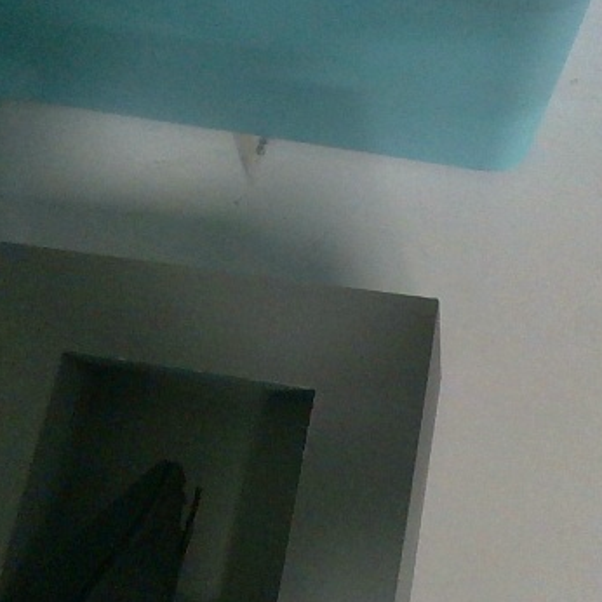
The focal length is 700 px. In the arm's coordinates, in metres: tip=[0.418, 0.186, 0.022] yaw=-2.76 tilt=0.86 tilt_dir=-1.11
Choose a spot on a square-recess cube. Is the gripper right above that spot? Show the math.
Square-recess cube: at (345, 390)
Where the gripper would land: (436, 483)
Error right in the image ≈ -0.016 m
Error up in the image ≈ 0.015 m
Image right, in the arm's axes = (cos(yaw), sin(yaw)) = (cos(-2.76), sin(-2.76)) = (-0.928, -0.372)
Image up, in the arm's axes = (-sin(yaw), cos(yaw)) = (0.372, -0.928)
Move = error right × image right + error up × image up = -0.016 × (-0.928, -0.372) + 0.015 × (0.372, -0.928) = (0.020, -0.008) m
Goal = tip + move = (0.418, 0.186) + (0.020, -0.008) = (0.438, 0.178) m
Length of the move = √(0.020² + (-0.008)²) = 0.022 m
Lined up (within 0.02 m)? 0.022 ≥ 0.02, so no
